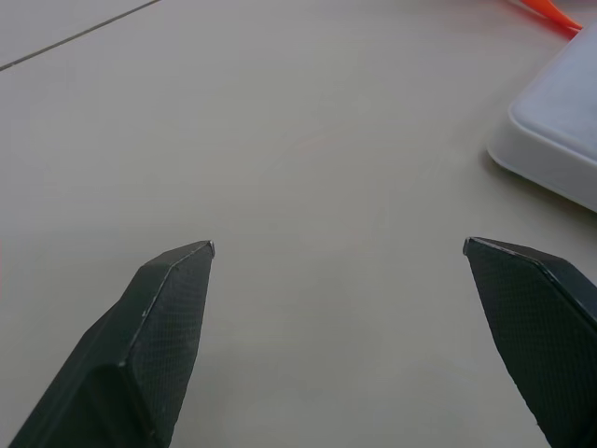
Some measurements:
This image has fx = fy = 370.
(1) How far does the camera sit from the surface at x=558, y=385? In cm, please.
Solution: Estimated at 6.5 cm.
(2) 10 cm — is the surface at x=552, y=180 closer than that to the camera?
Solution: no
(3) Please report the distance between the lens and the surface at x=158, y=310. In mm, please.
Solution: It's about 65 mm away.
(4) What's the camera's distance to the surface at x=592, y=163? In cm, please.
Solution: Roughly 15.4 cm from the viewpoint.
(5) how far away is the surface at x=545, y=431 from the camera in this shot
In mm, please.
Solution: The depth is 69 mm.
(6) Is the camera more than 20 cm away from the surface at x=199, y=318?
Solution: no
